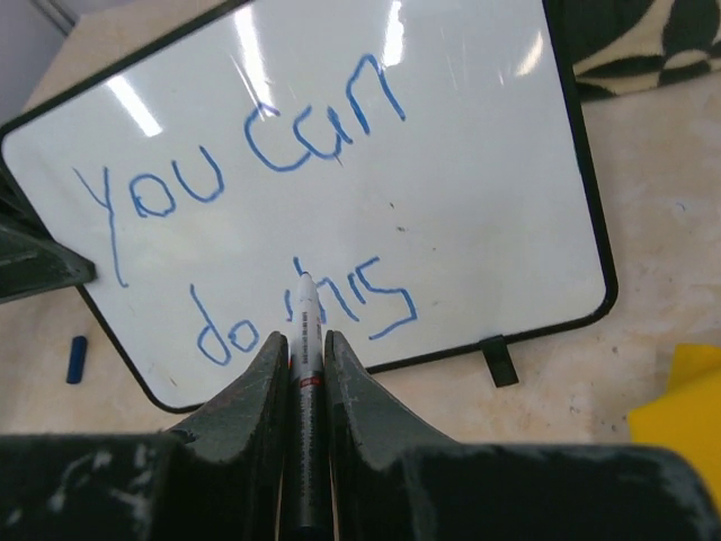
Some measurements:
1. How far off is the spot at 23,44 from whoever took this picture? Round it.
71 centimeters, roughly.
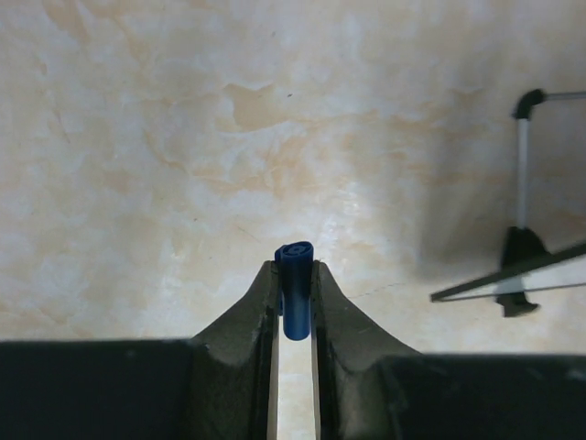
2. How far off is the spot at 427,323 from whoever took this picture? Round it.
32 centimeters, roughly.
